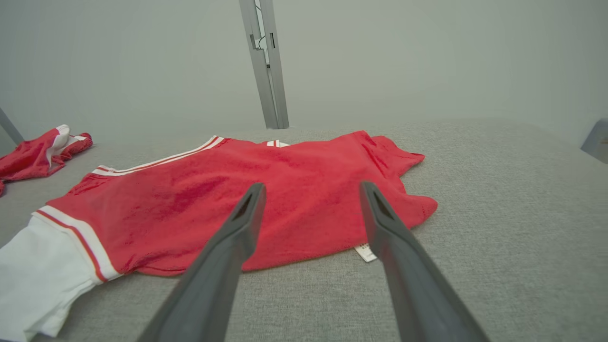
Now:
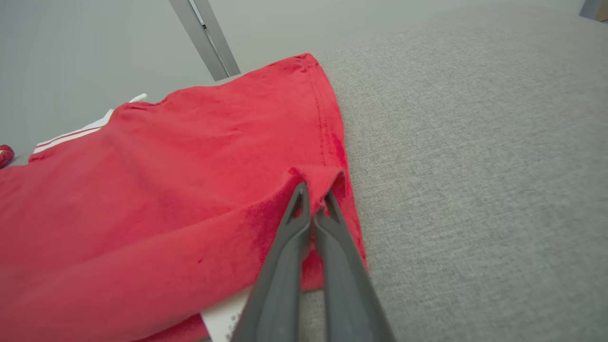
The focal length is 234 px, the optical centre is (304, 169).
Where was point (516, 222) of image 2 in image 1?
[497, 291]
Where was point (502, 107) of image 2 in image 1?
[501, 210]
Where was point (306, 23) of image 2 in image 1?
[352, 95]
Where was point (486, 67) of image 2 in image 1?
[494, 176]
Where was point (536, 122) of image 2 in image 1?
[522, 227]
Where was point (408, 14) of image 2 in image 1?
[438, 107]
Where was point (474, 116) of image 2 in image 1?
[480, 212]
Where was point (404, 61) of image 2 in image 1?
[433, 156]
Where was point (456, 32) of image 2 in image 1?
[476, 141]
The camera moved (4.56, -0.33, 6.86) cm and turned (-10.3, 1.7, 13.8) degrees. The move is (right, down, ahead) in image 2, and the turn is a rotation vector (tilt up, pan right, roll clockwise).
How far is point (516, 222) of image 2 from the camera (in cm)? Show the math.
Match in image 1: (497, 291)
Lens distortion: too large to triangulate
Estimated depth ≈ 11.0 cm
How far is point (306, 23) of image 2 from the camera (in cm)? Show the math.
Match in image 1: (352, 95)
Lens distortion: small
With the camera's turn undone = (352, 95) rotated by (10.3, -1.7, -13.8) degrees = (323, 37)
Shift in x = 323 − 306 = 17 px
Pixels from centre = 323 − 304 = 19 px
Depth = (focal length × move right − pixels from centre × move ahead) / shift = (234 × 4.56 − 19 × 6.86) / 17 = (1067.04 − 130.34) / 17 = 936.7 / 17 = 55.1 cm
